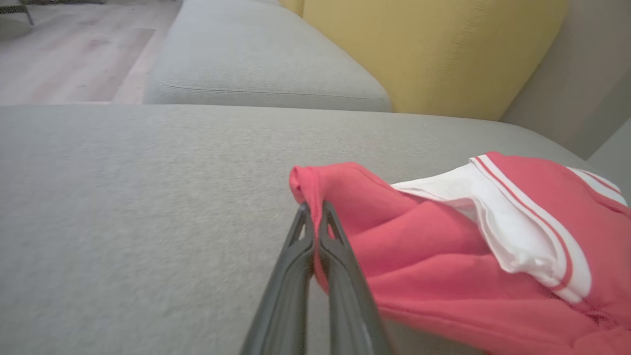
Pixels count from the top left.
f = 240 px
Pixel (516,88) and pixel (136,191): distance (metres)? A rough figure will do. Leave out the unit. 0.82
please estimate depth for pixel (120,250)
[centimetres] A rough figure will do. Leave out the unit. 15
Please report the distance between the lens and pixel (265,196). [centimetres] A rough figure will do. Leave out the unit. 20
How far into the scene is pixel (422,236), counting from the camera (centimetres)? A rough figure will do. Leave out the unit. 14
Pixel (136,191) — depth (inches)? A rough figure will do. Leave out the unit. 7
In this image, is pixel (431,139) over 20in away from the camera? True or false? False
